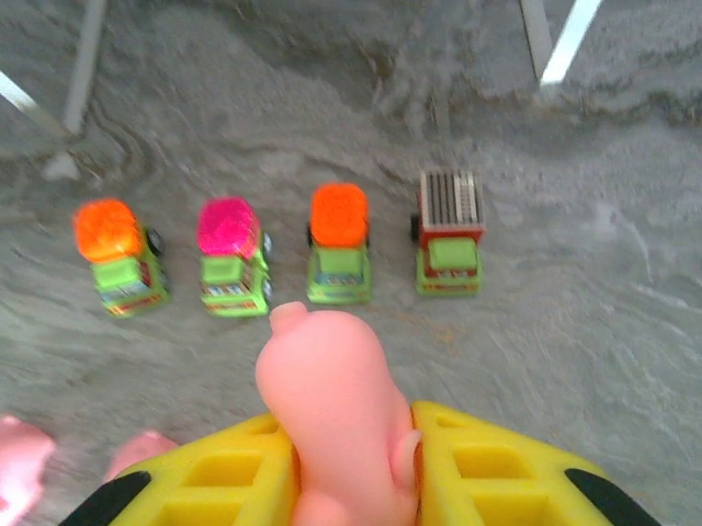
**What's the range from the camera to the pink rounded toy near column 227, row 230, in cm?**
about 19.0 cm

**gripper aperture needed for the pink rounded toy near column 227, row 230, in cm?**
about 2.7 cm

